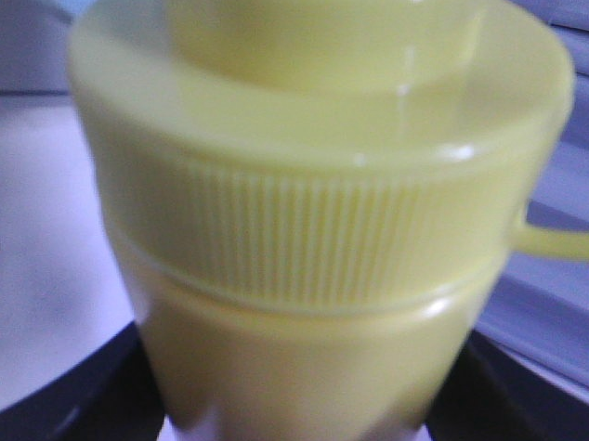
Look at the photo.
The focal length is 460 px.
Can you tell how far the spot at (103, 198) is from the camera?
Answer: 6.2 cm.
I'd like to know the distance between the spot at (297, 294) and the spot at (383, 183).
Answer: 1.7 cm.
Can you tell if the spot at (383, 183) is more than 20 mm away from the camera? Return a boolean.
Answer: True
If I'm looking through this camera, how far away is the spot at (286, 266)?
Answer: 5.4 cm.
